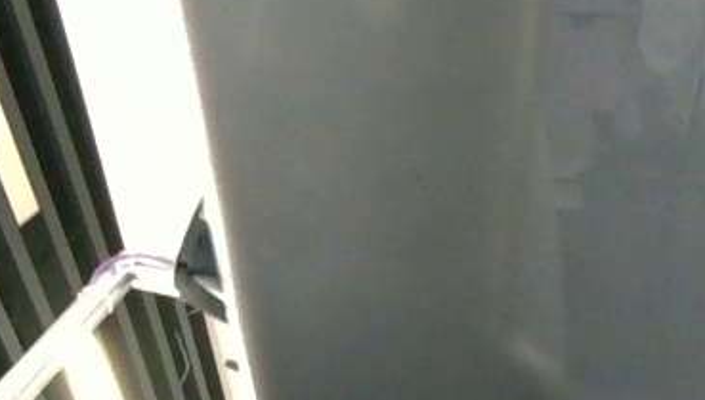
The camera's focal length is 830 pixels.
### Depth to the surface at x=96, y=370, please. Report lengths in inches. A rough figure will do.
Roughly 138 inches

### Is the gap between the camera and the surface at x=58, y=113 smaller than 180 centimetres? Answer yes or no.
No

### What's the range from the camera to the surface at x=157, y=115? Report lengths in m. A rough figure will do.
Roughly 1.01 metres

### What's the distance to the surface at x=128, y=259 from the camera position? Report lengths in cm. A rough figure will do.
Roughly 117 centimetres

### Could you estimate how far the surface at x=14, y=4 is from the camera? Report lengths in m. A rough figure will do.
Roughly 2.65 metres

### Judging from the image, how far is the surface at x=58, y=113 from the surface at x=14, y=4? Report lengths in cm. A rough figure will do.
Roughly 40 centimetres

